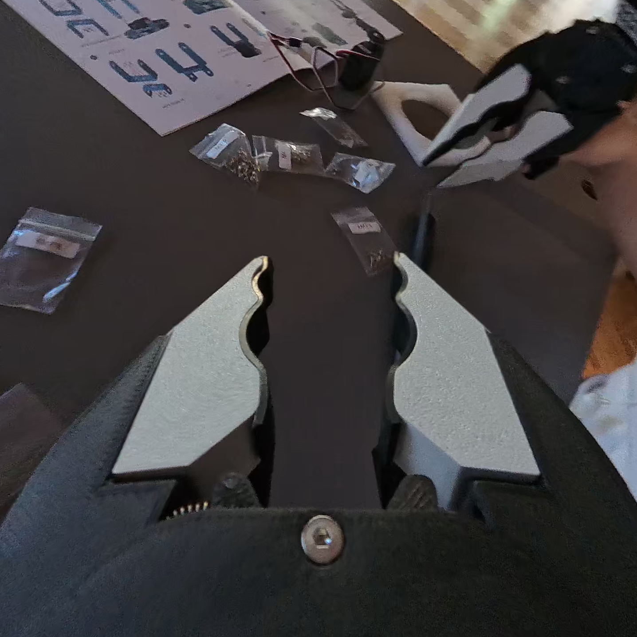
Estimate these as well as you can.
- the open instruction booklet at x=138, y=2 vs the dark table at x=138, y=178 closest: dark table
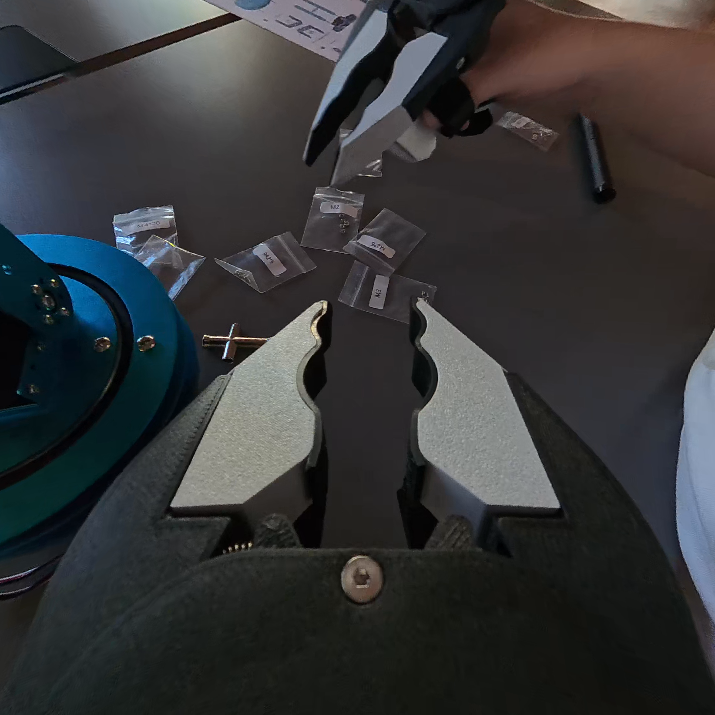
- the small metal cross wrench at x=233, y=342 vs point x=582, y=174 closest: small metal cross wrench at x=233, y=342
